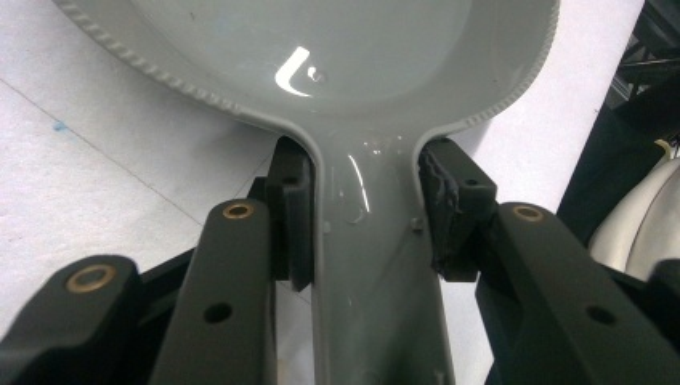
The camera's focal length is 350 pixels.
How far does the spot at [244, 127] lie from the point of view of this shot?
Answer: roughly 0.114 m
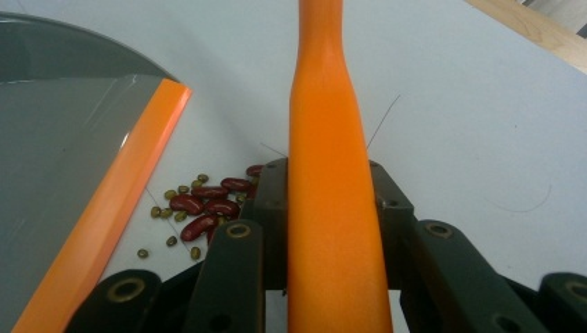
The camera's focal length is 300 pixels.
How far does the spot at [118, 237] lie from the point of view of this shot?
Answer: roughly 0.131 m
